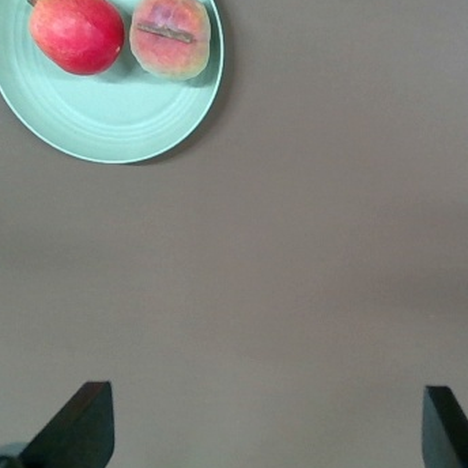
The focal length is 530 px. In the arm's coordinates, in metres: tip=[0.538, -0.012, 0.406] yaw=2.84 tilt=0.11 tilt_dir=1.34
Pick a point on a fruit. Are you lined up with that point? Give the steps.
Fruit: at (76, 26)
Going straight down, the gripper lands at: (290, 175)
Offset right in the image ≈ -0.180 m
Offset up in the image ≈ 0.146 m
Image right, in the arm's axes = (cos(yaw), sin(yaw)) = (cos(2.84), sin(2.84)) = (-0.955, 0.297)
Image up, in the arm's axes = (-sin(yaw), cos(yaw)) = (-0.297, -0.955)
Move = offset right · image right + offset up · image up = -0.180 · (-0.955, 0.297) + 0.146 · (-0.297, -0.955) = (0.129, -0.193) m
Goal = tip + move = (0.538, -0.012) + (0.129, -0.193) = (0.667, -0.205) m
Distance to move = √(0.129² + (-0.193)²) = 0.232 m
Lined up (within 0.02 m)? 0.232 ≥ 0.02, so no
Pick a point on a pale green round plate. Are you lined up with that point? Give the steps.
Pale green round plate: at (119, 114)
Going straight down, the gripper lands at: (290, 175)
Offset right in the image ≈ -0.174 m
Offset up in the image ≈ 0.066 m
Image right, in the arm's axes = (cos(yaw), sin(yaw)) = (cos(2.84), sin(2.84)) = (-0.955, 0.297)
Image up, in the arm's axes = (-sin(yaw), cos(yaw)) = (-0.297, -0.955)
Move = offset right · image right + offset up · image up = -0.174 · (-0.955, 0.297) + 0.066 · (-0.297, -0.955) = (0.147, -0.115) m
Goal = tip + move = (0.538, -0.012) + (0.147, -0.115) = (0.685, -0.127) m
Distance to move = √(0.147² + (-0.115)²) = 0.187 m
Lined up (within 0.02 m)? 0.187 ≥ 0.02, so no
